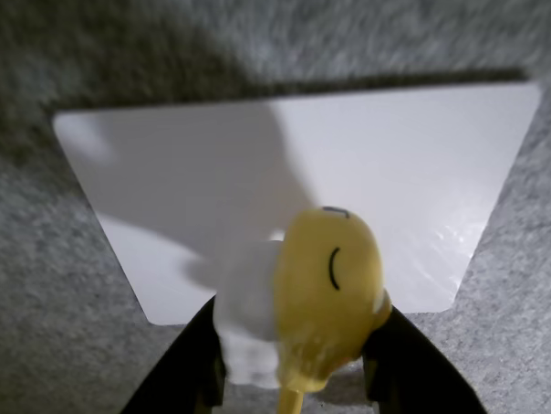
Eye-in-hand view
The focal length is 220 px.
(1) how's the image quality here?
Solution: it's a bit soft and grainy, with a shadow falling across part of the view.
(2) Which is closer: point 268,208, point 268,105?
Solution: Point 268,105.
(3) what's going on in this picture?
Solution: a dark gripper is holding a small yellow and whitish object with black curved marks over a white card on a grey fuzzy surface.
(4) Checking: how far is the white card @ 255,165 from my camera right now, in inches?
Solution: 4.5 inches.
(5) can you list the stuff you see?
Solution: a white card, a yellow and whitish object with black marks, dark gripper fingers and a grey textured surface.
